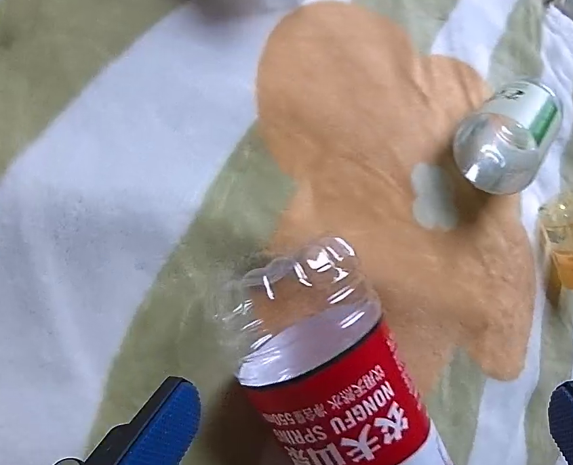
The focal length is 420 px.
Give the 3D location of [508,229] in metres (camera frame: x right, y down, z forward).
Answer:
(0.164, -0.004, 0.282)

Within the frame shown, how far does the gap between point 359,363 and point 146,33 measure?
165 millimetres

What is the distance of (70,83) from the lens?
0.482 ft

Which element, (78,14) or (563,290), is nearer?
(78,14)

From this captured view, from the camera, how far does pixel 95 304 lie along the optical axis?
138 millimetres

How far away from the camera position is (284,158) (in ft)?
0.641

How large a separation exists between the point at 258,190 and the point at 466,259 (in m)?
0.148

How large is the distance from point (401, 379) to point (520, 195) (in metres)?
0.240

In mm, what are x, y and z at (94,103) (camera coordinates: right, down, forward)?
(-79, -52, 151)

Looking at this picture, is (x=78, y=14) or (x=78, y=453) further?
(x=78, y=14)

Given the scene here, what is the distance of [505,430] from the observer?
235mm

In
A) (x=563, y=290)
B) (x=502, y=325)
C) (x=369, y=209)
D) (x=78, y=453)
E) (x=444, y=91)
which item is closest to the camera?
(x=78, y=453)

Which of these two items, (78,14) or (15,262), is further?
(78,14)

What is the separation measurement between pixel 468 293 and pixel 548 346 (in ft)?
0.412

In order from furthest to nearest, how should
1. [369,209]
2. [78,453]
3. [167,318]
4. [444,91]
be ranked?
[444,91] → [369,209] → [167,318] → [78,453]

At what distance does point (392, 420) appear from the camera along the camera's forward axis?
5.02 inches

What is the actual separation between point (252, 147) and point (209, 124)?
2.3 centimetres

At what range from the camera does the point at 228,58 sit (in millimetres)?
190

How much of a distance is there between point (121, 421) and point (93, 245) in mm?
63

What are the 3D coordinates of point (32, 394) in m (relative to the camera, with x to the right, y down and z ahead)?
(-0.090, 0.051, 0.117)

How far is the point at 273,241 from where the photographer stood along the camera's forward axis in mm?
183

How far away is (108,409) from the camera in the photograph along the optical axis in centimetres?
13.1

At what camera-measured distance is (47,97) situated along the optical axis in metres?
0.141
